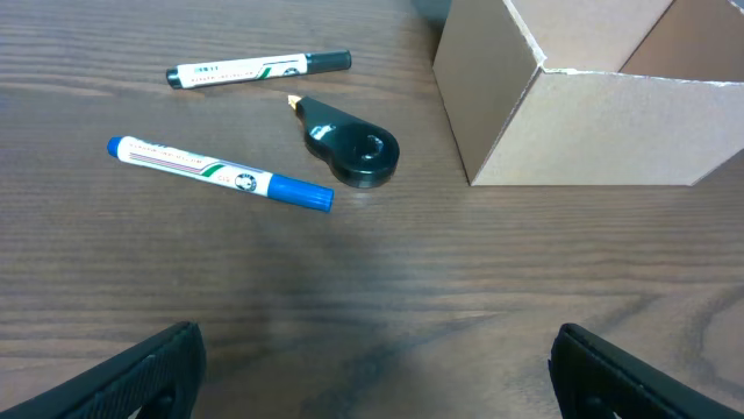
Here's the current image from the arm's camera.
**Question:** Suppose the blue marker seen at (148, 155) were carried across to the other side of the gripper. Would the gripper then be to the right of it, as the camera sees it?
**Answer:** no

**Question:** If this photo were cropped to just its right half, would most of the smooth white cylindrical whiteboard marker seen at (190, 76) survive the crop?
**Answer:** no

